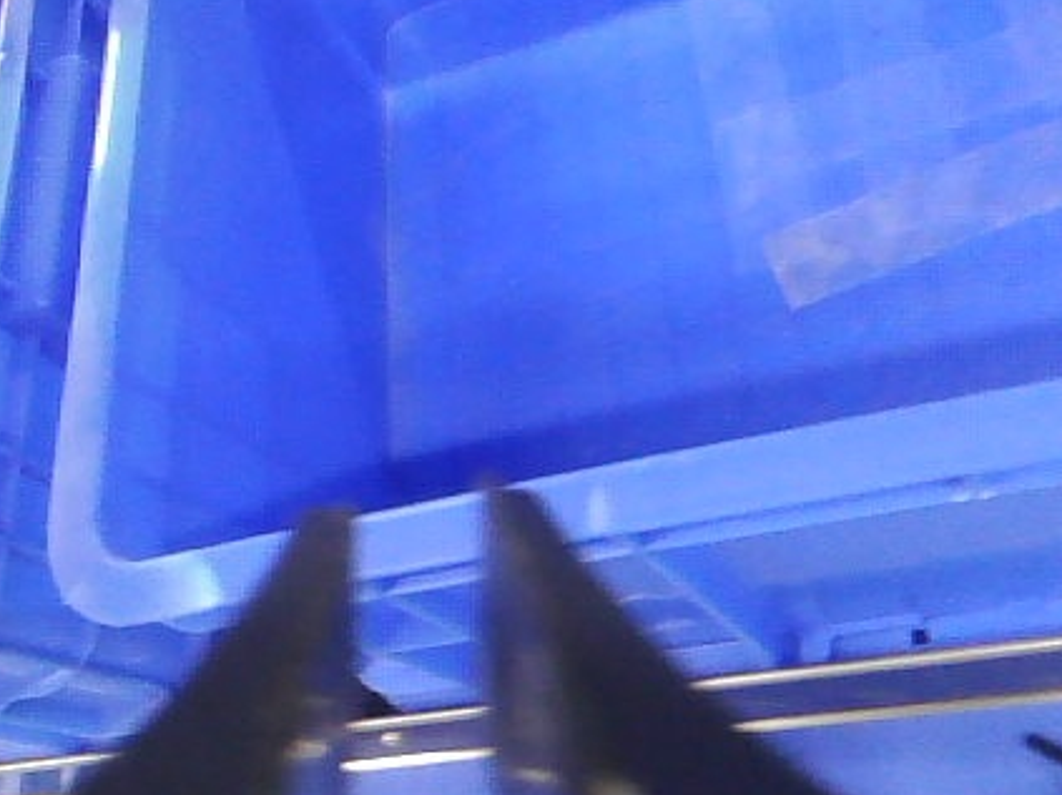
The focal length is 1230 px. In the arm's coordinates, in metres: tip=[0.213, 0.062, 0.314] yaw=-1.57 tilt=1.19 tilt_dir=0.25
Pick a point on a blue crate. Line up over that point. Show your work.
Blue crate: at (656, 111)
Where the gripper would land: (418, 588)
Error right in the image ≈ -0.021 m (measured parallel to the ground, though from here the point appears right of the landing spot)
Error up in the image ≈ 0.309 m
Image right, in the arm's axes = (cos(yaw), sin(yaw)) = (cos(-1.57), sin(-1.57)) = (0.001, -1.000)
Image up, in the arm's axes = (-sin(yaw), cos(yaw)) = (1.000, 0.001)
Move = error right · image right + error up · image up = -0.021 · (0.001, -1.000) + 0.309 · (1.000, 0.001) = (0.309, 0.021) m
Target = tip + move = (0.213, 0.062) + (0.309, 0.021) = (0.522, 0.083) m
Distance to move = √(0.309² + 0.021²) = 0.310 m
Lined up to begin with (within 0.02 m)? 0.310 ≥ 0.02, so no
